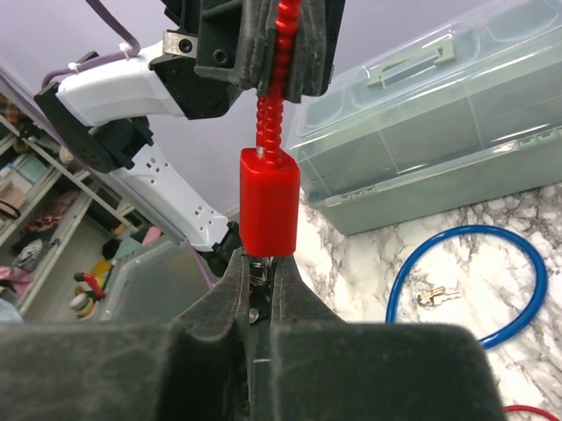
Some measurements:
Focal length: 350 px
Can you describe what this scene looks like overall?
A white and black robot arm reaches in from the upper left, and a glossy red block hangs on a red beaded cord in front of the camera. Below it is a marble-patterned surface with a clear-lidded case, a blue tube and a small metal item. Cluttered shelves are visible in the background on the left.
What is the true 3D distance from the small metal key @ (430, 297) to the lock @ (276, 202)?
0.431m
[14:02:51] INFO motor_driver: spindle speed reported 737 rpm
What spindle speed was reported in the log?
737 rpm
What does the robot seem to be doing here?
It seems to be handling a red block-shaped item on a beaded cord, with grippers above and below it.
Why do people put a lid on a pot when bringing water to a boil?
The lid traps heat and steam, so the water boils faster.
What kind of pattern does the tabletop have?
It has a marble pattern with grey and brownish veins on white.
